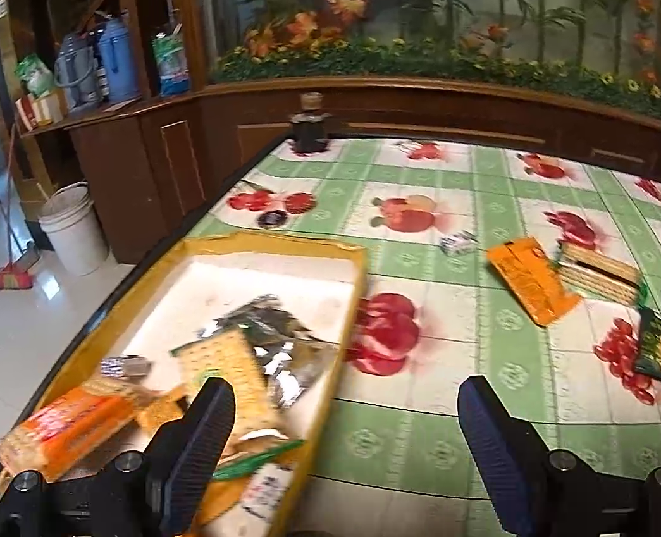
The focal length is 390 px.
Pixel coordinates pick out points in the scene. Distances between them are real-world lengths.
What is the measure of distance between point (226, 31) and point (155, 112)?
39.4 centimetres

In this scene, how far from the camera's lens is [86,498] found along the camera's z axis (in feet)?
0.20

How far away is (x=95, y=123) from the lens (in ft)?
4.11

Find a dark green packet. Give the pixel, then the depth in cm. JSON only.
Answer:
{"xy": [658, 349], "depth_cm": 23.5}

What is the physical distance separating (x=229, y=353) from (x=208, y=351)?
15 millimetres

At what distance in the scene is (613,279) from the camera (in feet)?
0.96

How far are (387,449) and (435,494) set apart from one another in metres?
0.04

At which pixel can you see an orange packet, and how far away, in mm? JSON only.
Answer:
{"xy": [531, 278], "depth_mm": 305}

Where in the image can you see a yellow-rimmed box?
[345,307]

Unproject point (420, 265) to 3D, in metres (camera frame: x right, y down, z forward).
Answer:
(0.084, -0.003, 0.361)

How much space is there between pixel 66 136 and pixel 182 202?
87.4cm

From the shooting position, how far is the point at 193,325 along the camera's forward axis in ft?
1.02

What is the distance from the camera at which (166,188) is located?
4.668 feet

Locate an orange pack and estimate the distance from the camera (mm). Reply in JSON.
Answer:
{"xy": [66, 426], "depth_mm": 180}

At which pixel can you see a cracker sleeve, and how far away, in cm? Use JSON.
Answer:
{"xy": [598, 272], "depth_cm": 30.4}

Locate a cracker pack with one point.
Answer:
(233, 371)

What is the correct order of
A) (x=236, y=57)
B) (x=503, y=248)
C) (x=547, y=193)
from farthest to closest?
(x=236, y=57)
(x=547, y=193)
(x=503, y=248)

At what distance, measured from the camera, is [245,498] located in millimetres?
183

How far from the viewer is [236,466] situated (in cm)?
18.9

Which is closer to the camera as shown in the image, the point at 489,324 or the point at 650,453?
the point at 650,453

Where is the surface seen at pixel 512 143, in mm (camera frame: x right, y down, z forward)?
(602, -420, 1154)

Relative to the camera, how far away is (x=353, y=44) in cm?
115.0

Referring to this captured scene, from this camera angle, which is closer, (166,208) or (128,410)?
(128,410)
